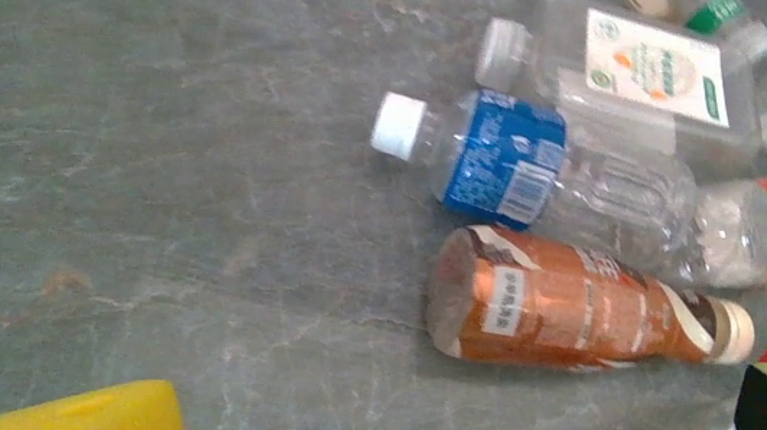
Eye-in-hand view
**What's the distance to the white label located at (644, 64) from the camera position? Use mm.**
About 326 mm from the camera.

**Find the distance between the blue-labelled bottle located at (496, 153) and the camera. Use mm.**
The camera is 262 mm from the blue-labelled bottle located at (496, 153).

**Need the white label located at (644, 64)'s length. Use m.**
It's about 0.09 m long.

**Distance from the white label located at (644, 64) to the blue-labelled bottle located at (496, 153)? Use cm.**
The distance is about 12 cm.

